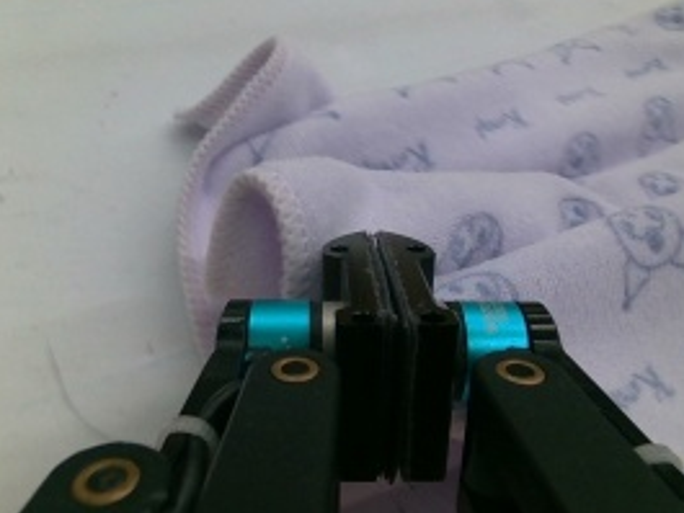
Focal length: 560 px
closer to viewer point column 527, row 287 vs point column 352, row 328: point column 352, row 328
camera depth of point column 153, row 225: 6.7 inches
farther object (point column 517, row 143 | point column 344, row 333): point column 517, row 143
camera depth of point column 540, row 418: 2.5 inches
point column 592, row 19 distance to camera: 13.4 inches
